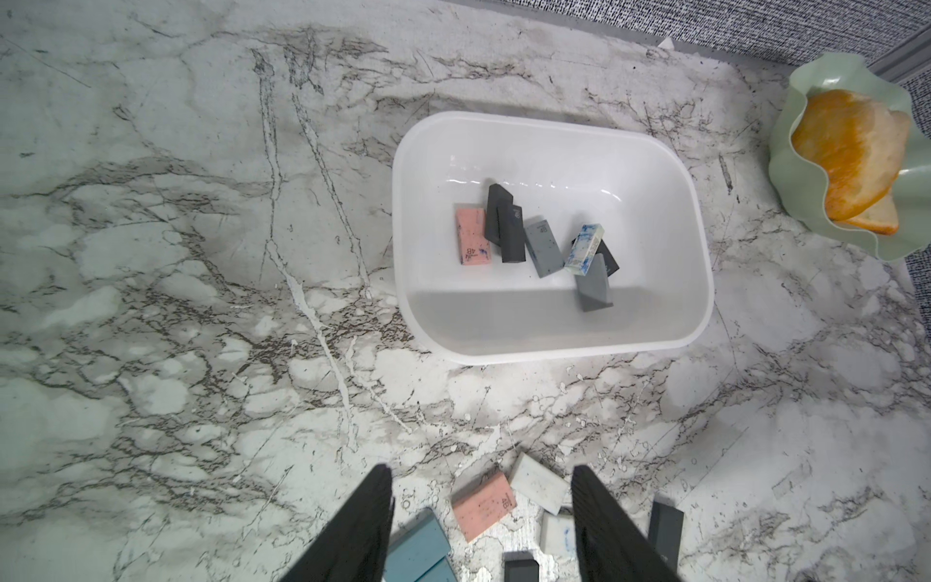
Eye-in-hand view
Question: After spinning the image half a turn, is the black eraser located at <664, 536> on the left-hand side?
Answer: yes

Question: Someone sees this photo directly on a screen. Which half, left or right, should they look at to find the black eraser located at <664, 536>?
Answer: right

